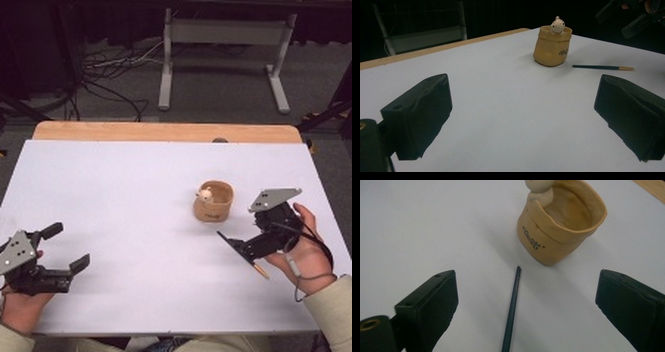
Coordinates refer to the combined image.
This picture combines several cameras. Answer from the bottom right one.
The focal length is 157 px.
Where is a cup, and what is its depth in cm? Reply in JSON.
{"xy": [561, 234], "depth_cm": 14.3}
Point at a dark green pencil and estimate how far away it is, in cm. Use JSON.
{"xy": [514, 301], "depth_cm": 18.4}
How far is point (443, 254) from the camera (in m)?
0.201
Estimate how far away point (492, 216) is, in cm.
23.2
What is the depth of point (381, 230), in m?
0.205
